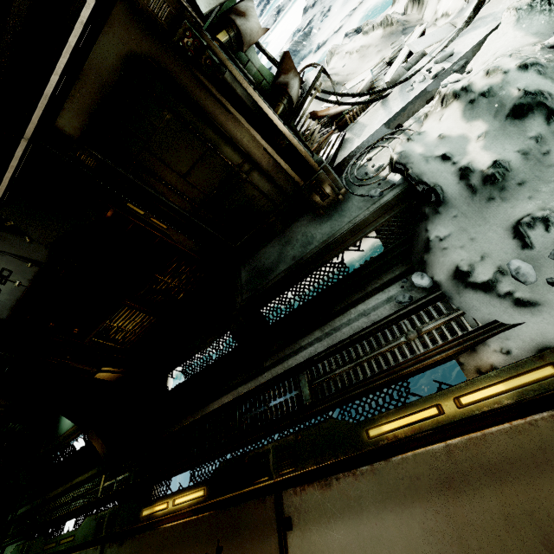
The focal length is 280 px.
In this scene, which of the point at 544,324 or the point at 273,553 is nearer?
the point at 544,324

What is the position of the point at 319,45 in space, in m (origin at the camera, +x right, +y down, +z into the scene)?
(1.52, -8.19, 9.80)

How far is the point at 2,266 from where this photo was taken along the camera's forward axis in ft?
12.7

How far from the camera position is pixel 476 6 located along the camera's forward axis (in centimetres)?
308

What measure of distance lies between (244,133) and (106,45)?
54.0 inches

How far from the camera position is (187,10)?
221 cm

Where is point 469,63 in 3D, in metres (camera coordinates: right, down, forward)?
(2.01, -2.22, 2.88)

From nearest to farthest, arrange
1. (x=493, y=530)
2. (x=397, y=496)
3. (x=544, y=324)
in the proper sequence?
(x=493, y=530)
(x=544, y=324)
(x=397, y=496)

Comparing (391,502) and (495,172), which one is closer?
(391,502)

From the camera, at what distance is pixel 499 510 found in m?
1.69

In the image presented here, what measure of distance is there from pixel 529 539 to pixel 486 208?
220cm

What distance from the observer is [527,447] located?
5.66ft

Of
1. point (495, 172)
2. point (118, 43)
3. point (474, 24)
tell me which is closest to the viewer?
point (495, 172)

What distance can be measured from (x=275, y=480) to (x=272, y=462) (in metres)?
0.16

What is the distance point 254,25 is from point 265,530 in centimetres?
497

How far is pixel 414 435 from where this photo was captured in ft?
6.93

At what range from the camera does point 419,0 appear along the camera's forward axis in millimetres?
5109

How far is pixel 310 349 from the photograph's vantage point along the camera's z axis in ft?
10.5

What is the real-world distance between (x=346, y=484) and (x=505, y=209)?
258 cm

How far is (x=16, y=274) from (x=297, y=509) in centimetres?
472

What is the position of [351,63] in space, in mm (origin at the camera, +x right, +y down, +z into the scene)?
(1536, -4378, 5684)

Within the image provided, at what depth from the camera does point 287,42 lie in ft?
42.0

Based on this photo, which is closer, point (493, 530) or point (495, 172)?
point (493, 530)
